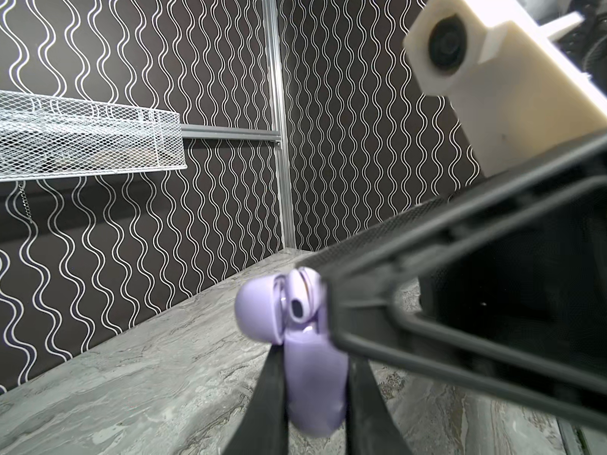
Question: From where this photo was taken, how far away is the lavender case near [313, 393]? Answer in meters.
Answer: 0.073 m.

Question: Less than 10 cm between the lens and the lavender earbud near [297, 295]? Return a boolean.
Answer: True

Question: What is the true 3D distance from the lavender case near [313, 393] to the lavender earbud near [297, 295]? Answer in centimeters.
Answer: 2.6 cm.

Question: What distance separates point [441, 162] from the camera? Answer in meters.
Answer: 0.647 m.

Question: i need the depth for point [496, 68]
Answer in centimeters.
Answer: 8.8 cm.

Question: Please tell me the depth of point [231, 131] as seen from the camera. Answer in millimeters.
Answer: 764 mm.

